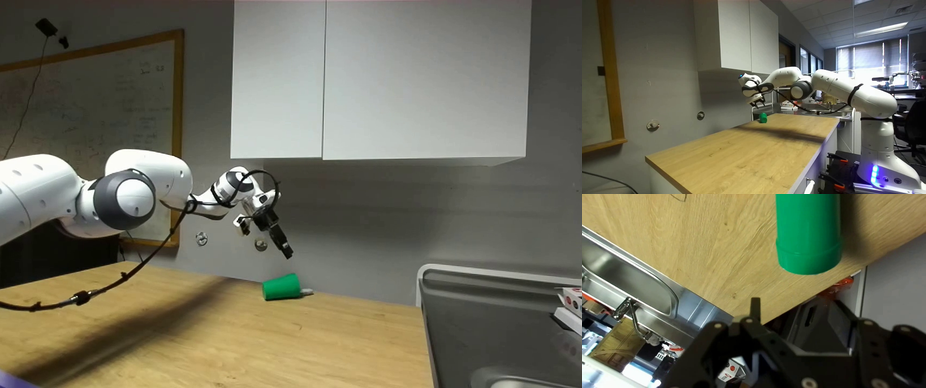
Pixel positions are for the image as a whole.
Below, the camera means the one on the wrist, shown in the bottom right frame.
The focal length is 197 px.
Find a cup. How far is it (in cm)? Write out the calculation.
Pixel: (808, 234)
Endpoints: (777, 234), (840, 234)
Size in the image = 840 - 777 = 63 px
True size ≈ 6.5 cm
Depth = focal length × true size / size in the image = 197 × 6.5 / 63 = 20.3 cm
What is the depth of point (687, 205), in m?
0.315
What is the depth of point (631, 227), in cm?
43.0
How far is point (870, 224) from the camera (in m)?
0.229
